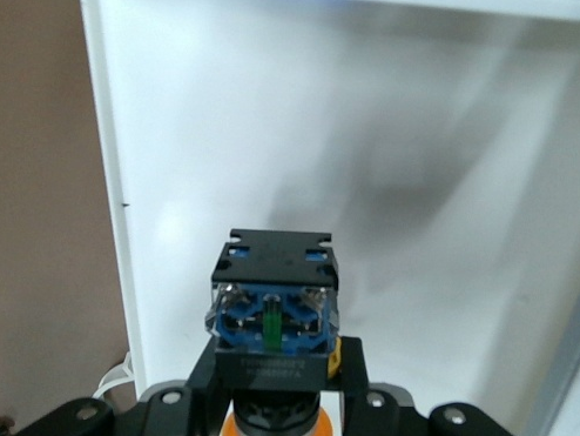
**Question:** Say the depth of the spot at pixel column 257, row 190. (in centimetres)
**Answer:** 19.9 centimetres

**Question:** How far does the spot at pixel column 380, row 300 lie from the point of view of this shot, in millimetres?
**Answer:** 223 millimetres

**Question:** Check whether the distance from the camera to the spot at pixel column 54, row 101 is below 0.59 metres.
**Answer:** Yep

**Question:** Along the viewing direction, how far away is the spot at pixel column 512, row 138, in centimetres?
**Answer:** 16.8 centimetres

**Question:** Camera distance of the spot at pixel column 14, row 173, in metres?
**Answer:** 0.446 metres

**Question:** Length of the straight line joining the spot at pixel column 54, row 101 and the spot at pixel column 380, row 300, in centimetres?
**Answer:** 34.3 centimetres

